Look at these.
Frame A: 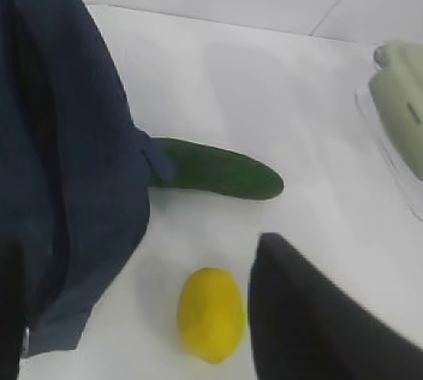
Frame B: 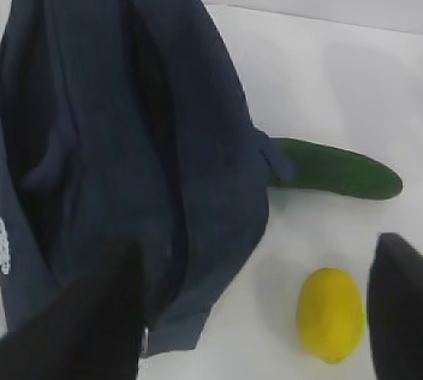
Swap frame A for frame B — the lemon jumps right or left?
Right.
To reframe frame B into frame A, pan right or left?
Right.
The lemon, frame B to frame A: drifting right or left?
Left.
